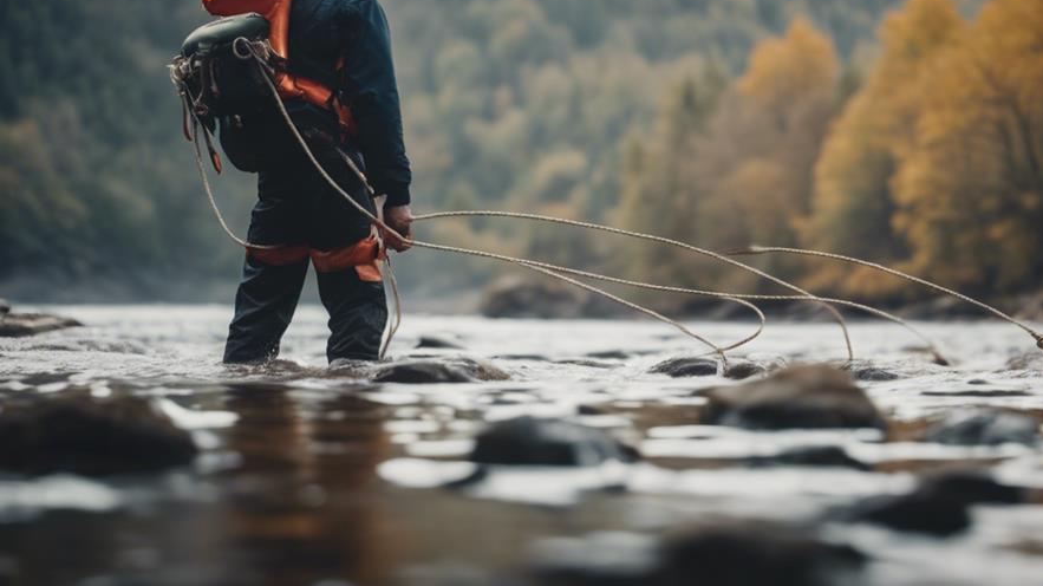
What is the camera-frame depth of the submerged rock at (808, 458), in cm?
354.9
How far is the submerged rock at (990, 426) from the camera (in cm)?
399.0
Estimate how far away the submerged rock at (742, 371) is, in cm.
723.0
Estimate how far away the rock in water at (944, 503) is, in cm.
267.8
